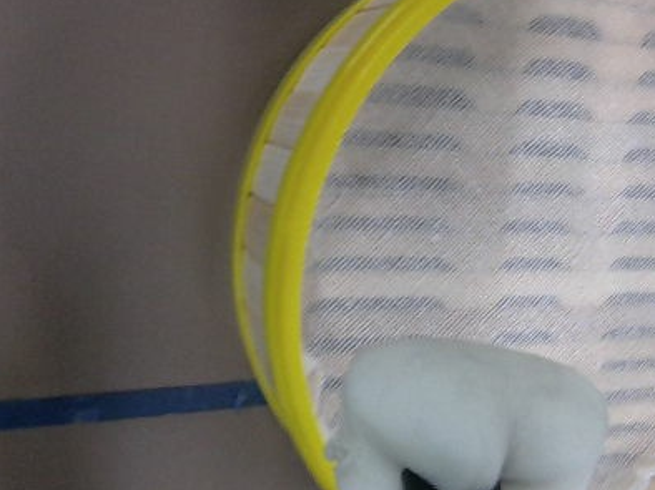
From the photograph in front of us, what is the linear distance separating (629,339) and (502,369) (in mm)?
166

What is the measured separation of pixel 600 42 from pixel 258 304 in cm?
15.2

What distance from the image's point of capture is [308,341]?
26.0 centimetres

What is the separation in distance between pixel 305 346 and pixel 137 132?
8.9 cm

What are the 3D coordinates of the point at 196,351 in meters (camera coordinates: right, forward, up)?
(-0.046, 0.277, -0.038)

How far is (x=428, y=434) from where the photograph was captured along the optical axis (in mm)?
145

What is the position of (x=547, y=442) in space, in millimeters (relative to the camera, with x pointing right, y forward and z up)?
(42, 146, -38)

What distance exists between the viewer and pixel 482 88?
260 millimetres

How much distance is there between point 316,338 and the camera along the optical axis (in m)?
0.260

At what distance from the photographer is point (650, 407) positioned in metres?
0.304

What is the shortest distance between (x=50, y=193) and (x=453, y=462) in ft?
0.546

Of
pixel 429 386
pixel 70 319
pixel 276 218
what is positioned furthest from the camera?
pixel 70 319

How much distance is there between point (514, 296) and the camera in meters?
0.278

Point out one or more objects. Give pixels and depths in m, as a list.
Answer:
- bun [467,436]: 0.142 m

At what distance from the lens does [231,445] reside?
0.943ft

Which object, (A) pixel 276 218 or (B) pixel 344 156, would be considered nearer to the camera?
(A) pixel 276 218

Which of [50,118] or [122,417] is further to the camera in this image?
[122,417]

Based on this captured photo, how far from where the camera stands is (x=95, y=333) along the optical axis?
26.5cm
